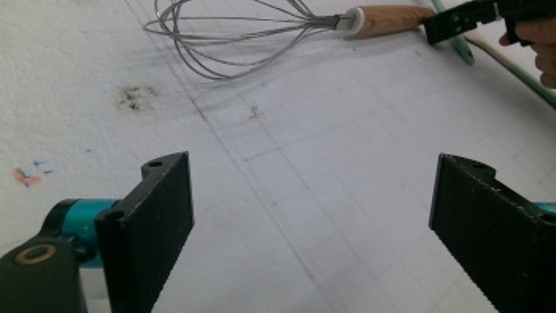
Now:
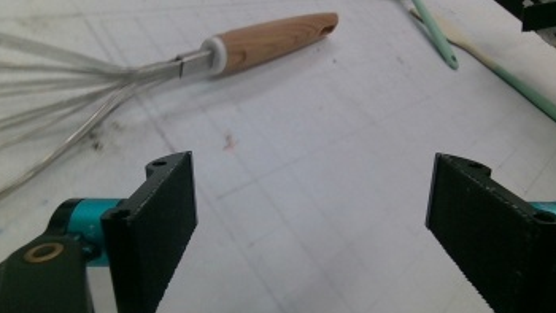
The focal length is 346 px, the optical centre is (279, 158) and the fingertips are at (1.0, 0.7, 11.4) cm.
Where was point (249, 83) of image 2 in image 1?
[274, 63]
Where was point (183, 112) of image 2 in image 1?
[213, 83]
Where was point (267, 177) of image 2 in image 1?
[290, 146]
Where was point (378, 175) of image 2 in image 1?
[395, 154]
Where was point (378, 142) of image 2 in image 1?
[395, 124]
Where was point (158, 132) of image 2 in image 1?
[189, 99]
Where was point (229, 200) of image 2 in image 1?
[254, 163]
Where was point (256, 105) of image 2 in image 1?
[280, 83]
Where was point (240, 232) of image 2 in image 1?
[264, 192]
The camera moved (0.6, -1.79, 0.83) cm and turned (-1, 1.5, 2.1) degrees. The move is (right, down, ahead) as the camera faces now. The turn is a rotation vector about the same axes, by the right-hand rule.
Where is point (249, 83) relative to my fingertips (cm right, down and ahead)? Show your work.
Match in image 1: (274, 63)
Lens distortion: small
With the camera's turn undone = (274, 63) rotated by (1, -1.5, -2.1) degrees = (261, 57)
Disparity in y = 57 - 83 = -26 px
Pixels from centre = 57 - 158 = -101 px
Depth = (focal length * move down - pixels from centre * move ahead) / disparity = (346 * (-1.79) - (-101) * 0.83) / (-26) = (-619.34 - (-83.83)) / (-26) = -535.51 / (-26) = 20.6 cm
Right of the camera = (x - centre x) * depth / focal length = (249 - 279) * 20.6 / 346 = -1.8 cm
Down from the camera = (y - centre y) * depth / focal length = (83 - 158) * 20.6 / 346 = -4.5 cm
Offset = (right, down, depth) - fingertips = (-1.8, -4.5, 20.6) - (1.0, 0.7, 11.4) = (-2.8, -5.2, 9.2) cm
If I closed now, would that point be between the fingertips? no
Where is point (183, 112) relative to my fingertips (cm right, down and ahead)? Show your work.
Match in image 1: (213, 83)
Lens distortion: small
With the camera's turn undone = (213, 83) rotated by (1, -1.5, -2.1) degrees = (200, 79)
Disparity in y = 79 - 112 = -33 px
Pixels from centre = 79 - 158 = -79 px
Depth = (focal length * move down - pixels from centre * move ahead) / disparity = (346 * (-1.79) - (-79) * 0.83) / (-33) = (-619.34 - (-65.57)) / (-33) = -553.77 / (-33) = 16.8 cm
Right of the camera = (x - centre x) * depth / focal length = (183 - 279) * 16.8 / 346 = -4.7 cm
Down from the camera = (y - centre y) * depth / focal length = (112 - 158) * 16.8 / 346 = -2.2 cm
Offset = (right, down, depth) - fingertips = (-4.7, -2.2, 16.8) - (1.0, 0.7, 11.4) = (-5.7, -2.9, 5.4) cm
If I closed now, would that point be between the fingertips? no
